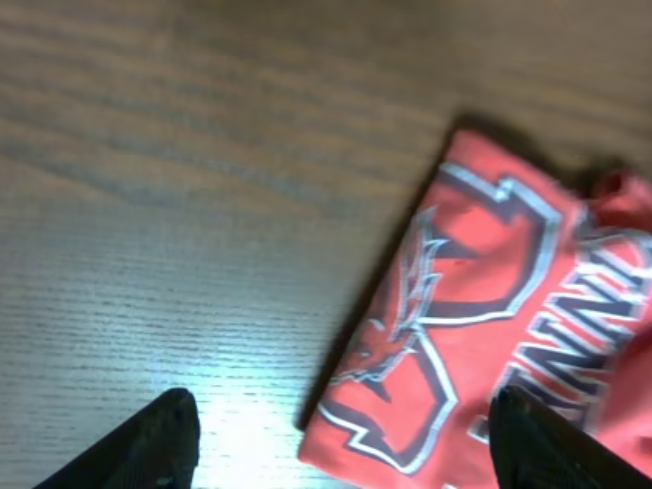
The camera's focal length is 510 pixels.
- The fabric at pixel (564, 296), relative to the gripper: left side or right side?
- right
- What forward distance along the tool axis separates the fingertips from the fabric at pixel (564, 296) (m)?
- 0.115 m
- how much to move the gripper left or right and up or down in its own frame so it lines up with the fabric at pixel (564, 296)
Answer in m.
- right by 0.096 m; down by 0.048 m
